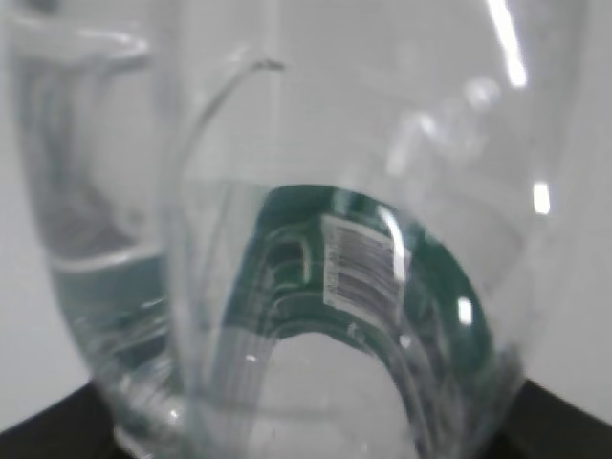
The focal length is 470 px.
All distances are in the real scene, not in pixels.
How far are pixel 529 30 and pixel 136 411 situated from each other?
1.146 ft

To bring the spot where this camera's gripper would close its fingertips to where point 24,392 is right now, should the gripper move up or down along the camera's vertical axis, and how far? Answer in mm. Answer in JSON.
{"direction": "down", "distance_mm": 99}

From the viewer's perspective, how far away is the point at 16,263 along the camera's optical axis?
1.022ft

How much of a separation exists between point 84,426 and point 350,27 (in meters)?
0.320

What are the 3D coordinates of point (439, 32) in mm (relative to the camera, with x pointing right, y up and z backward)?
(93, 127, -336)

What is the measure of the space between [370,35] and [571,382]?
10.16 inches

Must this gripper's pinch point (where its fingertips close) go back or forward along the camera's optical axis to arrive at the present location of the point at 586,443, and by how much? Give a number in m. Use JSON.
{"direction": "back", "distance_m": 0.062}

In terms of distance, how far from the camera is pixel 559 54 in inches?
12.80

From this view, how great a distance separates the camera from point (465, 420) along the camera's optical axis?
74 mm

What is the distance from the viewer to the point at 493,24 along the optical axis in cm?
33.2

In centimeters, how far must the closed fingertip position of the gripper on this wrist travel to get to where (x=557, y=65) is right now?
29.7

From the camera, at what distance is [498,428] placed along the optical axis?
0.064m

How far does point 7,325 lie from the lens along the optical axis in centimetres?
30.4

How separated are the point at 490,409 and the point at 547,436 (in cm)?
1.1

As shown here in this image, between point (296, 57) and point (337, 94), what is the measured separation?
38 millimetres

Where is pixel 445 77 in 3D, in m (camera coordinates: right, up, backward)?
(0.097, 0.095, -0.334)

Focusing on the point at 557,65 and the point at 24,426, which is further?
the point at 557,65

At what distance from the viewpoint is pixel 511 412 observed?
0.224 ft

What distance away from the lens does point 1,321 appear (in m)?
0.298

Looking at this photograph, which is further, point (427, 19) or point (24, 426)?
point (427, 19)

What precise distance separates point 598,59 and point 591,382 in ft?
0.684

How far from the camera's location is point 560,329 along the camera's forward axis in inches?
11.25

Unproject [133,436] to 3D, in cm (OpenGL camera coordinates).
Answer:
(-2.5, -3.2, -6.8)

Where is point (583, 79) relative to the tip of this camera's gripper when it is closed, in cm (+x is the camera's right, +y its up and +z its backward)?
(18.9, 11.6, -20.2)

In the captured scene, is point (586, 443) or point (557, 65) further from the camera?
point (557, 65)
